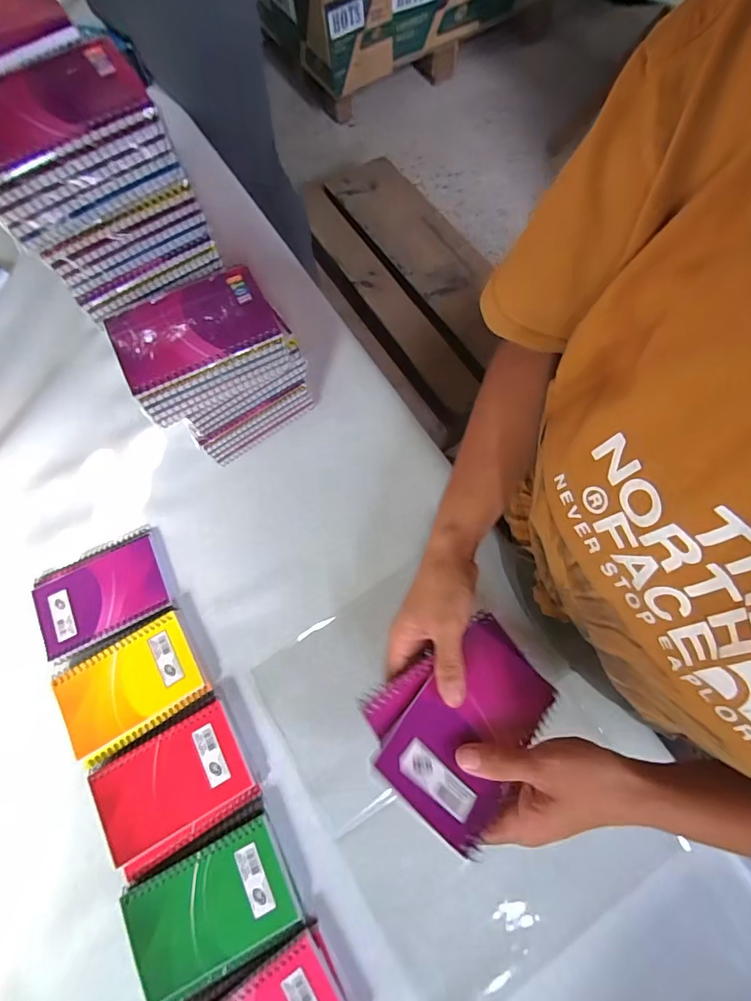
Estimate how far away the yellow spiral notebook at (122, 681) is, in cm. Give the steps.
Edges: (64, 725), (193, 653)
True size ≈ 14.4 cm
Size in pixels = sqrt((193 - 64)^2 + (725 - 653)^2) = 148 px
Focal length ≈ 450 px
Distance = focal length * true size / size in pixels = 450 * 14.4 / 148 = 43.8 cm
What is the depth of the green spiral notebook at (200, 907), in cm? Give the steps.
Edges: (134, 962), (289, 875)
True size ≈ 14.8 cm
Size in pixels = sqrt((289 - 134)^2 + (962 - 875)^2) = 178 px
Distance = focal length * true size / size in pixels = 450 * 14.8 / 178 = 37.4 cm
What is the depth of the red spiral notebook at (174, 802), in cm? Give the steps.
Edges: (103, 833), (242, 751)
True size ≈ 14.6 cm
Size in pixels = sqrt((242 - 103)^2 + (833 - 751)^2) = 161 px
Distance = focal length * true size / size in pixels = 450 * 14.6 / 161 = 40.8 cm
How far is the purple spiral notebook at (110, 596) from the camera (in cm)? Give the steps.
Edges: (38, 624), (160, 568)
True size ≈ 14.3 cm
Size in pixels = sqrt((160 - 38)^2 + (624 - 568)^2) = 134 px
Distance = focal length * true size / size in pixels = 450 * 14.3 / 134 = 48.0 cm
